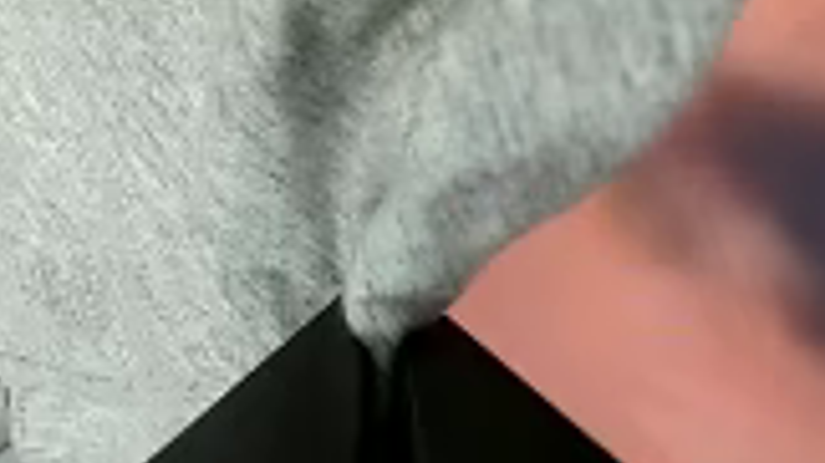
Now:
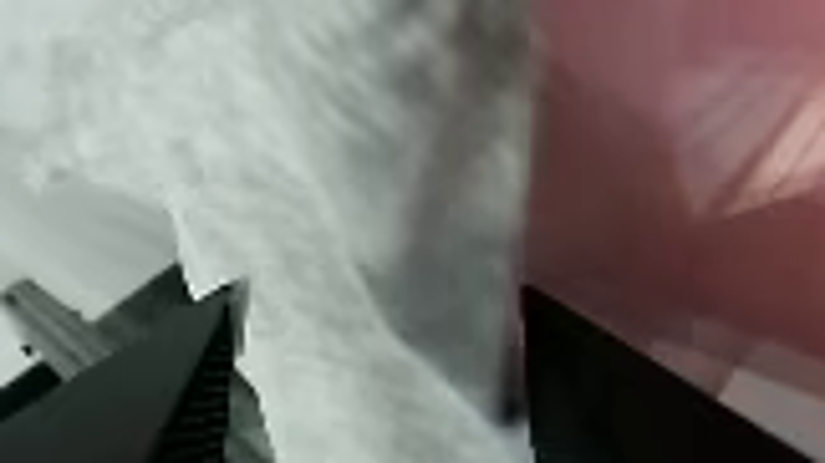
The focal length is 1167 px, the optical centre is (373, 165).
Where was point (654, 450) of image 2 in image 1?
on the gripper
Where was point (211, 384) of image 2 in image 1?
on the gripper
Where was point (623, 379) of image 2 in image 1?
on the gripper
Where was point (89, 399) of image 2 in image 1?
on the gripper
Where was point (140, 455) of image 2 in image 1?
on the gripper
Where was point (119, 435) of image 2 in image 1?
on the gripper
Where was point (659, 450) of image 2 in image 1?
on the gripper
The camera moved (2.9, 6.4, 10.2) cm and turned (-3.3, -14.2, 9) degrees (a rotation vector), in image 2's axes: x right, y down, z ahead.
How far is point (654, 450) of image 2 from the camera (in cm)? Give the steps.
In image 1: it moves with the camera, so can't triangulate
Depth ≈ 14.0 cm
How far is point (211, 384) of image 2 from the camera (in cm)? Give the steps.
In image 1: it moves with the camera, so can't triangulate
Depth ≈ 17.1 cm
